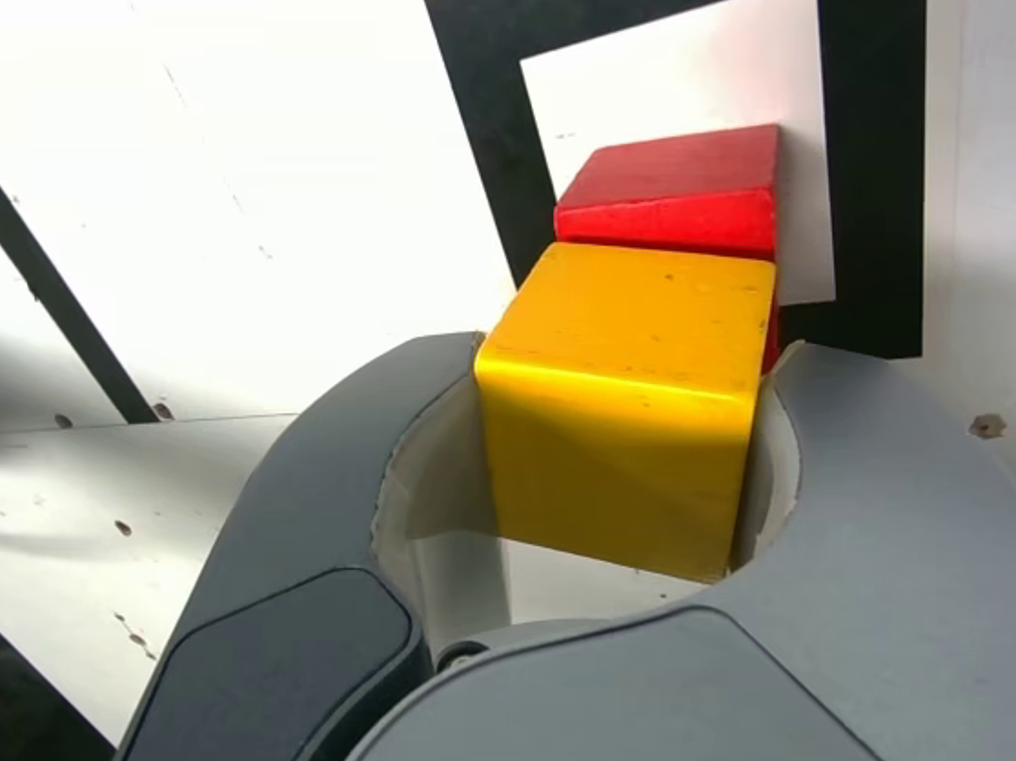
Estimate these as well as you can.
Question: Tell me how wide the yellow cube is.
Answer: About 4 centimetres

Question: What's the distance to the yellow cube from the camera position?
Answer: About 10 centimetres

